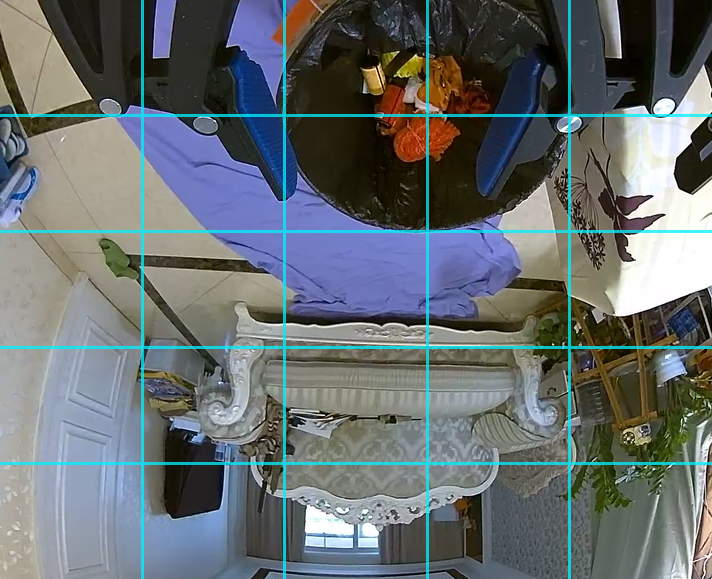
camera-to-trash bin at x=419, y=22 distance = 0.21 m.
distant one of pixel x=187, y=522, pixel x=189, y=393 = Pixel x=187, y=522.
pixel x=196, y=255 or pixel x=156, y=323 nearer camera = Pixel x=196, y=255.
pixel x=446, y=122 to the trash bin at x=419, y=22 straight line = 0.18 m.
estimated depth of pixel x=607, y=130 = 0.20 m.
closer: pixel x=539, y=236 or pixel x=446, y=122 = Pixel x=446, y=122.
